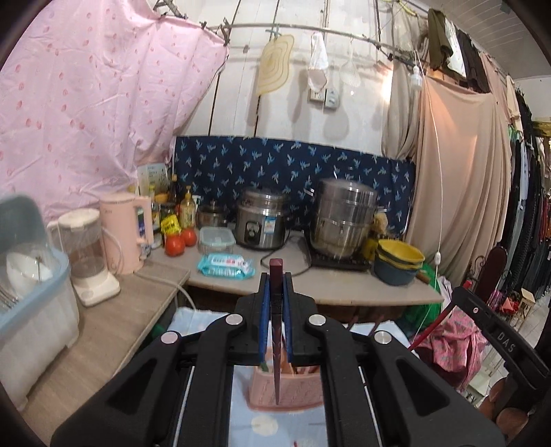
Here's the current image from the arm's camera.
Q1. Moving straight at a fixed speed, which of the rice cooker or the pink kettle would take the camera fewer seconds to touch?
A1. the pink kettle

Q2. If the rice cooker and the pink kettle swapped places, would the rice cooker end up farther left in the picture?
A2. yes

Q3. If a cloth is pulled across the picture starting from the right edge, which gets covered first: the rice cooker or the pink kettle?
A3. the rice cooker

